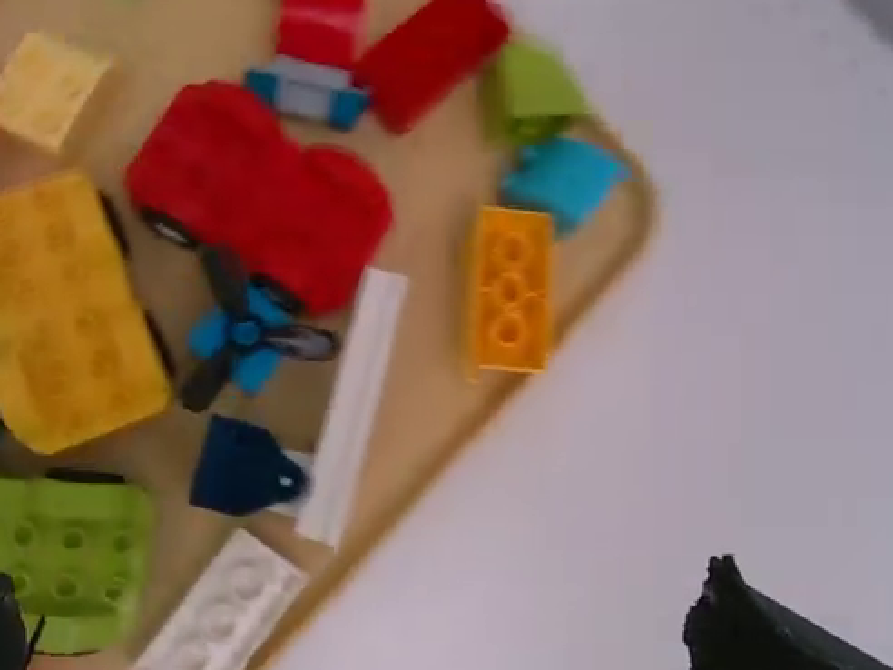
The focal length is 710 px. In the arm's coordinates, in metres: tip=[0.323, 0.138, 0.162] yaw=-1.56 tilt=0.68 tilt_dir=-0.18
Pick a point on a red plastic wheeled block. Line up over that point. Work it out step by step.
Red plastic wheeled block: at (323, 8)
Spot straight below the gripper: (278, 548)
Offset right in the image ≈ 0.012 m
Offset up in the image ≈ 0.216 m
Image right, in the arm's axes = (cos(yaw), sin(yaw)) = (cos(-1.56), sin(-1.56)) = (0.011, -1.000)
Image up, in the arm's axes = (-sin(yaw), cos(yaw)) = (1.000, 0.011)
Move = offset right * image right + offset up * image up = 0.012 * (0.011, -1.000) + 0.216 * (1.000, 0.011) = (0.216, -0.010) m
New position = tip + move = (0.323, 0.138) + (0.216, -0.010) = (0.539, 0.128) m
Distance to move = sqrt(0.216^2 + (-0.010)^2) = 0.216 m
Lined up before moving (within 0.02 m)? 0.216 >= 0.02, so no
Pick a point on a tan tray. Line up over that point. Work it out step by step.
Tan tray: at (198, 24)
Spot straight below the gripper: (278, 548)
Offset right in the image ≈ -0.040 m
Offset up in the image ≈ 0.221 m
Image right, in the arm's axes = (cos(yaw), sin(yaw)) = (cos(-1.56), sin(-1.56)) = (0.011, -1.000)
Image up, in the arm's axes = (-sin(yaw), cos(yaw)) = (1.000, 0.011)
Move = offset right * image right + offset up * image up = -0.040 * (0.011, -1.000) + 0.221 * (1.000, 0.011) = (0.221, 0.042) m
New position = tip + move = (0.323, 0.138) + (0.221, 0.042) = (0.544, 0.180) m
Distance to move = sqrt(0.221^2 + 0.042^2) = 0.225 m
Lined up before moving (within 0.02 m)? 0.225 >= 0.02, so no
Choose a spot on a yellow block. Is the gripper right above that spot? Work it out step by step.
Yellow block: at (33, 262)
Spot straight below the gripper: (278, 548)
Offset right in the image ≈ -0.091 m
Offset up in the image ≈ 0.101 m
Image right, in the arm's axes = (cos(yaw), sin(yaw)) = (cos(-1.56), sin(-1.56)) = (0.011, -1.000)
Image up, in the arm's axes = (-sin(yaw), cos(yaw)) = (1.000, 0.011)
Move = offset right * image right + offset up * image up = -0.091 * (0.011, -1.000) + 0.101 * (1.000, 0.011) = (0.100, 0.092) m
New position = tip + move = (0.323, 0.138) + (0.100, 0.092) = (0.423, 0.230) m
Distance to move = sqrt(0.100^2 + 0.092^2) = 0.136 m
Lined up (within 0.02 m)? 0.136 >= 0.02, so no
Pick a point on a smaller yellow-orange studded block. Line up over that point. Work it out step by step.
Smaller yellow-orange studded block: at (49, 78)
Spot straight below the gripper: (278, 548)
Offset right in the image ≈ -0.095 m
Offset up in the image ≈ 0.182 m
Image right, in the arm's axes = (cos(yaw), sin(yaw)) = (cos(-1.56), sin(-1.56)) = (0.011, -1.000)
Image up, in the arm's axes = (-sin(yaw), cos(yaw)) = (1.000, 0.011)
Move = offset right * image right + offset up * image up = -0.095 * (0.011, -1.000) + 0.182 * (1.000, 0.011) = (0.181, 0.097) m
New position = tip + move = (0.323, 0.138) + (0.181, 0.097) = (0.504, 0.235) m
Distance to move = sqrt(0.181^2 + 0.097^2) = 0.205 m
Lined up before moving (within 0.02 m)? 0.205 >= 0.02, so no
